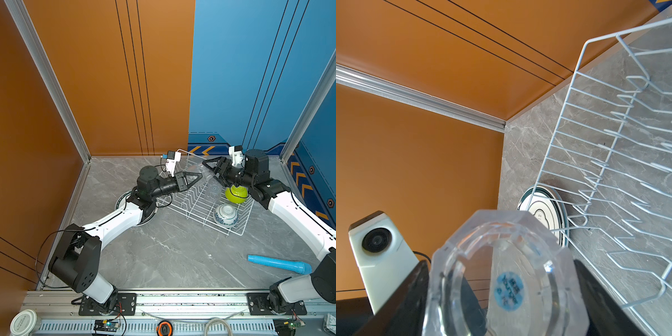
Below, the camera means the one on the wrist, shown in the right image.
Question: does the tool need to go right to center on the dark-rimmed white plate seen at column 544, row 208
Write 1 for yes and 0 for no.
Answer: 1

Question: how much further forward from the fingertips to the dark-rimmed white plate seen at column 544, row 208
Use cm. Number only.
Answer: 30.6

